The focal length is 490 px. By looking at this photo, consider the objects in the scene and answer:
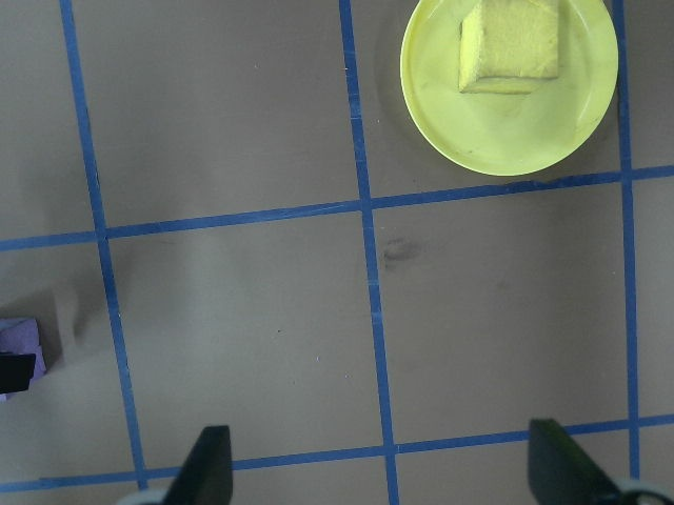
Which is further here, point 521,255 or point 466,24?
point 521,255

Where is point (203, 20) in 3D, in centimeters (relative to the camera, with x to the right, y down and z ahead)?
(-12.0, -20.2, 42.3)

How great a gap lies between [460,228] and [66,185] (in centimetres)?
36.1

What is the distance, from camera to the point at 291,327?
45.9 cm

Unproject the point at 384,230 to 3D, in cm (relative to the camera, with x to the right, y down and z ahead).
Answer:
(4.0, -1.9, 44.7)

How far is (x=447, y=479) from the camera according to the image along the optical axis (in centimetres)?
48.0

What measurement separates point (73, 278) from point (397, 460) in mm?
355

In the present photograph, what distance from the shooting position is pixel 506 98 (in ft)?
1.412

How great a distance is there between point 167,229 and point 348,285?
173mm

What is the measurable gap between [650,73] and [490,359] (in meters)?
0.295

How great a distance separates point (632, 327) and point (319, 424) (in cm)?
31.2

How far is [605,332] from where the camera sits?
461 millimetres

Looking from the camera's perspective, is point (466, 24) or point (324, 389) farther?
point (324, 389)

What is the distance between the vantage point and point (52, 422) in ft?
1.547

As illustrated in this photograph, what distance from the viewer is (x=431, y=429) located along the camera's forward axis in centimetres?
47.3

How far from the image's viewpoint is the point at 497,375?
1.530ft

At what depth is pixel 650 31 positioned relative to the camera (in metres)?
0.426

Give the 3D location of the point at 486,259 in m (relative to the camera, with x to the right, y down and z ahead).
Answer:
(0.134, 0.007, 0.452)

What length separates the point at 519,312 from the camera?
18.05 inches

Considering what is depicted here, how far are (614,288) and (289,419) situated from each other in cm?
33.2
